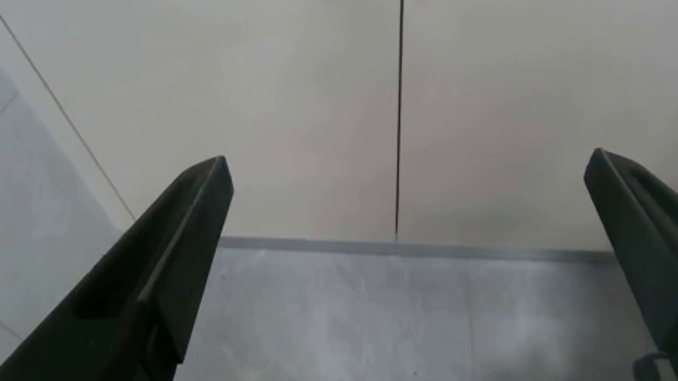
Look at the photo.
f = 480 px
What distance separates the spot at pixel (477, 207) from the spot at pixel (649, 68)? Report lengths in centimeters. I get 28.2cm.
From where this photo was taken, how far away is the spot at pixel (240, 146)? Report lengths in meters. 0.621m or so.
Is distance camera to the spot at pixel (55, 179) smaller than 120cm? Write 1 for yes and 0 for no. 1
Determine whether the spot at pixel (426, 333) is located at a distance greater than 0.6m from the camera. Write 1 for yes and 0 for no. 1
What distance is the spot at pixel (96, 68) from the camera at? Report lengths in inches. About 21.5in from the camera.
